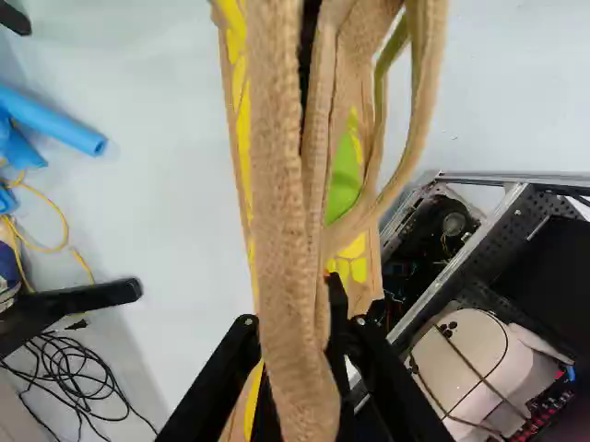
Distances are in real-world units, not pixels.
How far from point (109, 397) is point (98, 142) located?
2.784 ft

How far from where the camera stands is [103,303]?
61.0cm

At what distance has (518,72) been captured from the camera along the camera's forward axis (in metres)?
0.558

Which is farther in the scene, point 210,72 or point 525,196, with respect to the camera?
point 210,72

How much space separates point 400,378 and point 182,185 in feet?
2.090

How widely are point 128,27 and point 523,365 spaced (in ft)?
3.052

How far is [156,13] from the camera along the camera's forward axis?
1.609ft

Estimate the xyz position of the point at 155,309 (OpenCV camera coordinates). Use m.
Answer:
(-0.450, 0.244, 0.668)

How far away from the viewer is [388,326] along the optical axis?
53.1cm

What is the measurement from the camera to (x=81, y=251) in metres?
0.615

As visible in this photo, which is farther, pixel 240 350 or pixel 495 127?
pixel 495 127

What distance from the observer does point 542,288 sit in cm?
27.2

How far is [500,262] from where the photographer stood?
1.051 ft

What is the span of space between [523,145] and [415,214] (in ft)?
1.326

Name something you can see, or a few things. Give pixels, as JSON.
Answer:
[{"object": "tan handle strap", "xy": [277, 184]}]

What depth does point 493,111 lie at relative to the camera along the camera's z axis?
0.581m

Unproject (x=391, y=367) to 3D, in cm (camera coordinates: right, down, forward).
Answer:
(4.0, 6.3, 9.9)

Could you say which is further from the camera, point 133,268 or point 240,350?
point 133,268
